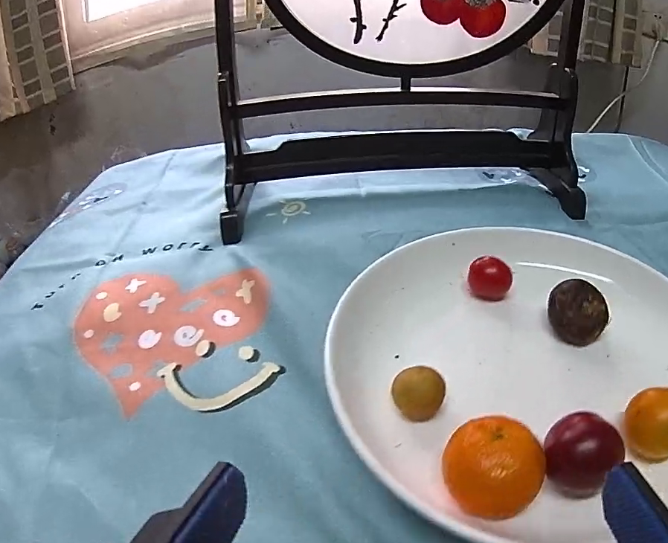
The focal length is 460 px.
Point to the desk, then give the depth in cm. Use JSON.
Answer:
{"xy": [51, 460], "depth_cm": 22.1}

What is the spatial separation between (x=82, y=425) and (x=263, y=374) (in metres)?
0.123

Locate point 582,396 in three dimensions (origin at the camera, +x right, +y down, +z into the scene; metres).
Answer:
(0.143, 0.071, 0.228)

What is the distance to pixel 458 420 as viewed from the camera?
8.89 inches

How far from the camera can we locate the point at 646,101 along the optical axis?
0.967 metres

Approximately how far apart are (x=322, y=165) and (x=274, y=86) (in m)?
0.643

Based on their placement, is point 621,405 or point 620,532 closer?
point 620,532

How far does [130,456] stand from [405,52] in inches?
15.76

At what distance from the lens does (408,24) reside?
0.388 meters

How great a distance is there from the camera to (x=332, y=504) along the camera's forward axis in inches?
7.66

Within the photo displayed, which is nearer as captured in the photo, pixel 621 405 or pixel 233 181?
pixel 621 405

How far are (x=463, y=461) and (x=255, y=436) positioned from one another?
11.5 centimetres

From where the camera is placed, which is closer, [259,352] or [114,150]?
[259,352]

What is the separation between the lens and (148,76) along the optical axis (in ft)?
3.161

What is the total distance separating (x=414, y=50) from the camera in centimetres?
40.0

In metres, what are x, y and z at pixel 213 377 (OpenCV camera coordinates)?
(-0.076, 0.062, 0.269)

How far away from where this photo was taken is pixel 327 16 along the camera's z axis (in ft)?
1.297

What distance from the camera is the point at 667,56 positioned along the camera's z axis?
90.0 cm
